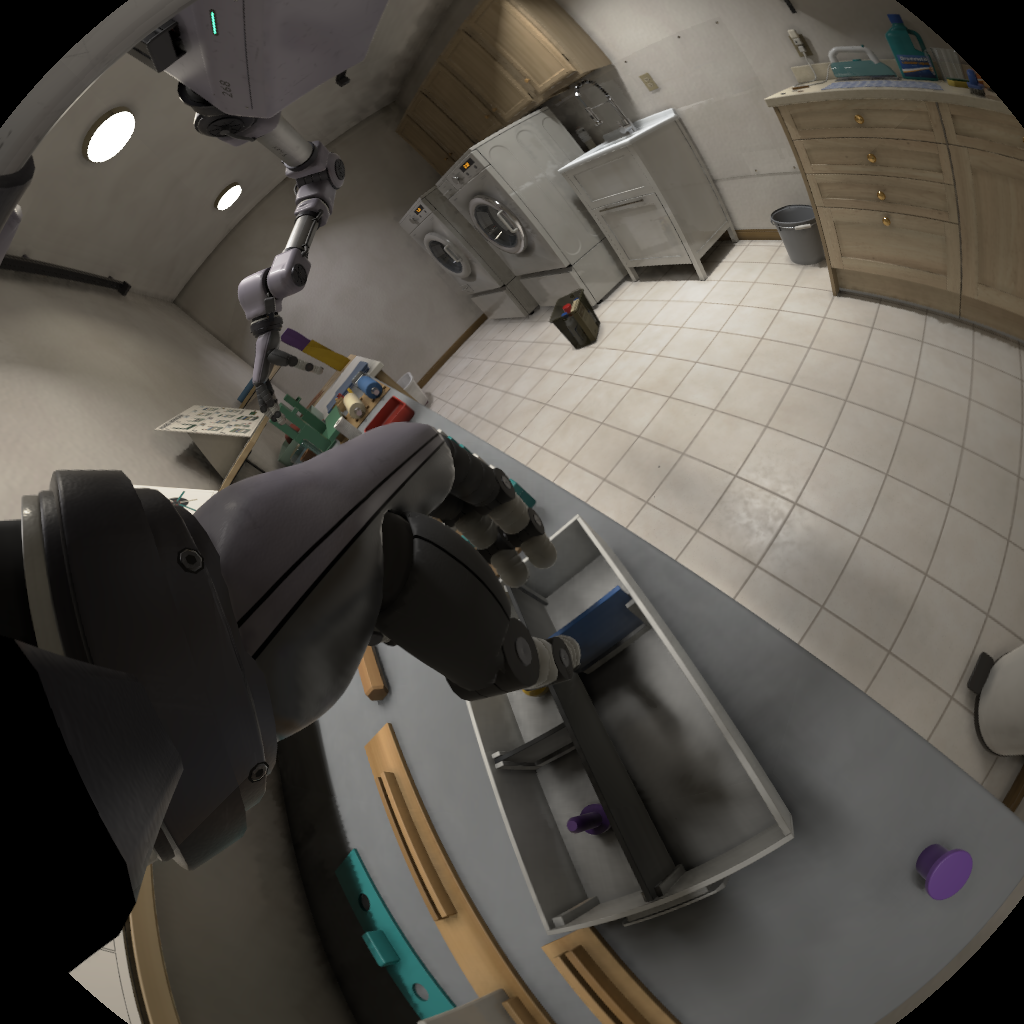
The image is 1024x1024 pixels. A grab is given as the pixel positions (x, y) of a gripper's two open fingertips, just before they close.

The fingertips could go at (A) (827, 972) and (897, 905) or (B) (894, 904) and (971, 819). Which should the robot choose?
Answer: B

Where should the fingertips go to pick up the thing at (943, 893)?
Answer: [[900, 899], [964, 821]]

